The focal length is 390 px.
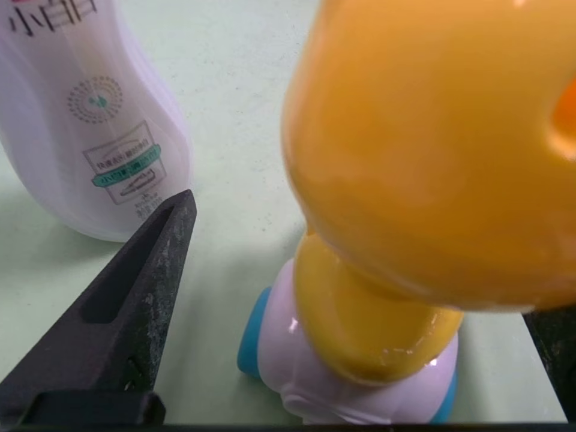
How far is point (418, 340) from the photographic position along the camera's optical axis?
0.251 ft

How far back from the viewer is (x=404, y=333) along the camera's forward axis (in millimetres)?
76

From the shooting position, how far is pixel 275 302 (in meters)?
0.095

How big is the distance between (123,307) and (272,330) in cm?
3.4

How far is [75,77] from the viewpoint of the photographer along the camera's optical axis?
80 millimetres

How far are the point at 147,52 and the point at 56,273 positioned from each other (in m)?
0.114

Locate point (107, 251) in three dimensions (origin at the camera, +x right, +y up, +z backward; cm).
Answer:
(-6.2, -1.2, -13.6)

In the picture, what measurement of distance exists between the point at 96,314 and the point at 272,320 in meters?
0.038

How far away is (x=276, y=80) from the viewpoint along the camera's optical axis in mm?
183

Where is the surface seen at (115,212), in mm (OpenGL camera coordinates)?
(-51, 1, -119)

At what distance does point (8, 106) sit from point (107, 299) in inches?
1.83

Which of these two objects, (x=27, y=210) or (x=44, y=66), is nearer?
(x=44, y=66)

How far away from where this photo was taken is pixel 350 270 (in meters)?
0.078

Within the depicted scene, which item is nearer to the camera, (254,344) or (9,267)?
(254,344)

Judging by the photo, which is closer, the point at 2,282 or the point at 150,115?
the point at 150,115

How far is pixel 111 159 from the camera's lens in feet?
0.333

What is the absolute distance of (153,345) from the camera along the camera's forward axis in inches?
3.46
